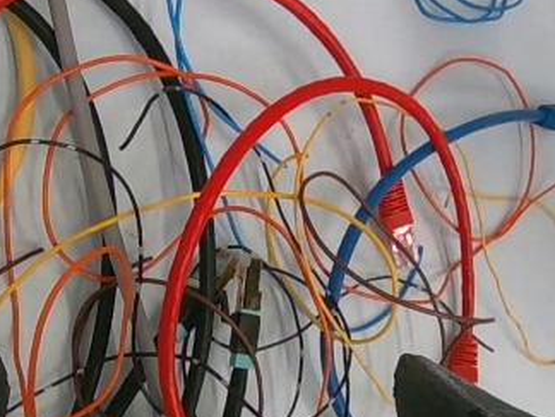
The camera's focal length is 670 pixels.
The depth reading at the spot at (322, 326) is 10 inches.
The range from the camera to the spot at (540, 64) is 16 inches.
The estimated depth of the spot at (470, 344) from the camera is 13 inches.
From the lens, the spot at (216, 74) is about 11 inches away.
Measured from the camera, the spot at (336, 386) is 11 inches away.
